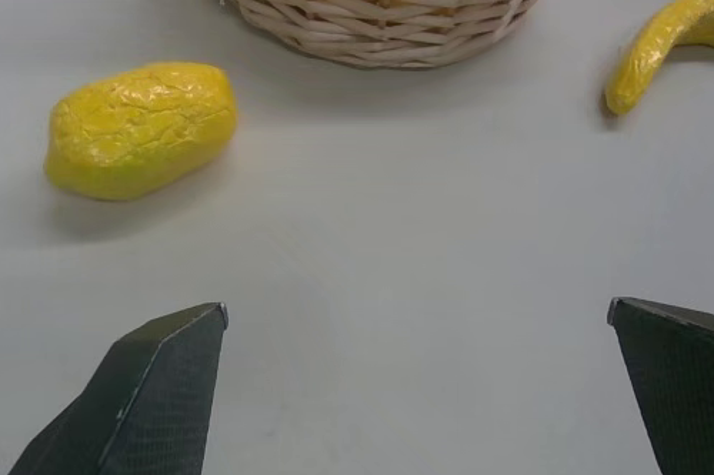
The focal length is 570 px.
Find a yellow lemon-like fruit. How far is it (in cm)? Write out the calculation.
Position in the image: (134, 130)
Edges: (45, 162), (232, 100)
Size in the image = sqrt((232 - 45)^2 + (162 - 100)^2) = 197 px
Physical size: about 7.5 cm
Distance = focal length * physical size / size in the image = 570 * 7.5 / 197 = 21.7 cm
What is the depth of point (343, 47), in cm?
27.6
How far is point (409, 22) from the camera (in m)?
0.261
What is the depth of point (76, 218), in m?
0.210
